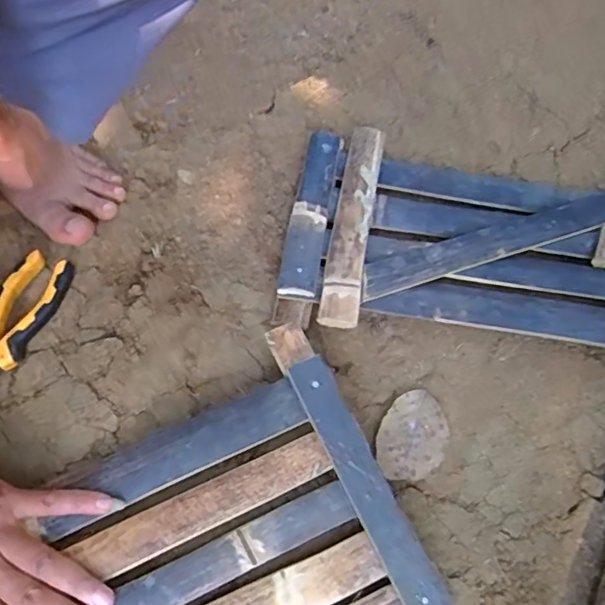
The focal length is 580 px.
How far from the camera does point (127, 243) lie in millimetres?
559

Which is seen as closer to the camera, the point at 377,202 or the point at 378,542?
the point at 378,542

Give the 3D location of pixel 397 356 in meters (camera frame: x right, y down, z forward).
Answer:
(0.087, 0.049, 0.526)

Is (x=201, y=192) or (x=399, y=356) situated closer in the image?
(x=399, y=356)

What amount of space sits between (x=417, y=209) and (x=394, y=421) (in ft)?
0.707

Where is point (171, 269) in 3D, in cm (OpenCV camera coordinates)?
(-12.2, -3.0, 55.4)

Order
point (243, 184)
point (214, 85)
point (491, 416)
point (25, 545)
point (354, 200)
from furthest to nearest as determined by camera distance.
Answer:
point (214, 85)
point (243, 184)
point (354, 200)
point (491, 416)
point (25, 545)

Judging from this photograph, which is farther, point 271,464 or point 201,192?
point 201,192

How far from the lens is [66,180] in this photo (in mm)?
576

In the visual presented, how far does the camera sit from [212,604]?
0.396 m

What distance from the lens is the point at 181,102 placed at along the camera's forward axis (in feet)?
2.261

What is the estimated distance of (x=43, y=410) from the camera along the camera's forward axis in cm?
47.6

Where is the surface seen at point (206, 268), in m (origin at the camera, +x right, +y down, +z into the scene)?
(-0.091, -0.032, 0.561)

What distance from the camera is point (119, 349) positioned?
1.653 ft

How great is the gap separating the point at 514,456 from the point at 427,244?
0.207m

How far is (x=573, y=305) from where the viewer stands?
0.516 meters

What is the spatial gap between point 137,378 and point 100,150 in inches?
11.01

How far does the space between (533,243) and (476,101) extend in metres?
0.232

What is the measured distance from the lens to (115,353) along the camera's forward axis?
0.501 metres

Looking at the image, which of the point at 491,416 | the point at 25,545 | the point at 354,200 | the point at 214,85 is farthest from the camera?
the point at 214,85

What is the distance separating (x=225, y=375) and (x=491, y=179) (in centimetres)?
33.7

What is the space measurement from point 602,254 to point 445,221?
0.490ft

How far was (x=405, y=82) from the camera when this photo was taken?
2.319ft
